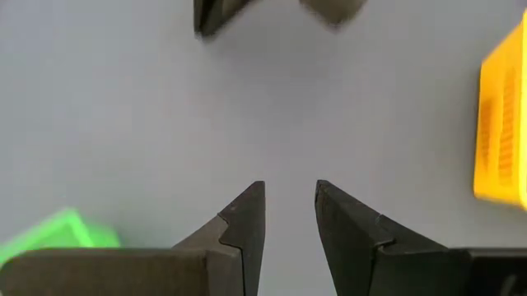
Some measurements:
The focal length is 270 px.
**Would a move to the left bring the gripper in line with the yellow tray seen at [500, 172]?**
no

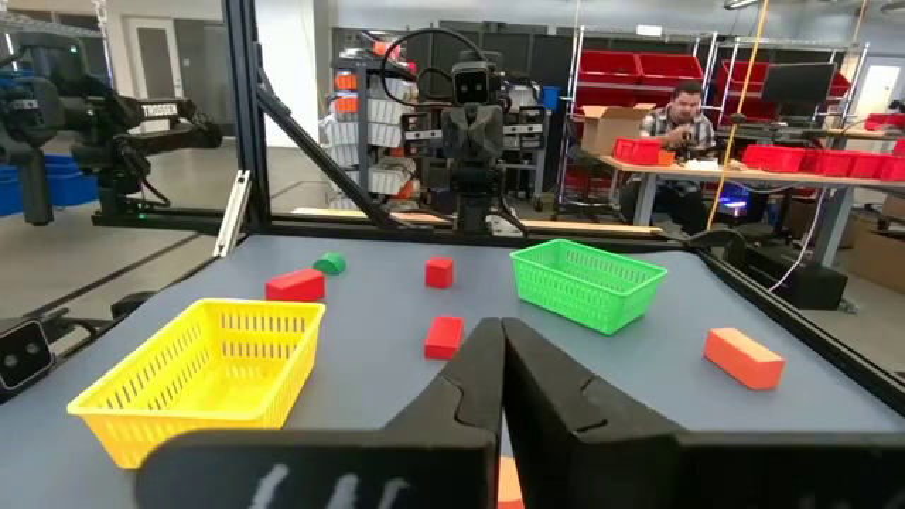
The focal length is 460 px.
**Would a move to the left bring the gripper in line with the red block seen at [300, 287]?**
yes

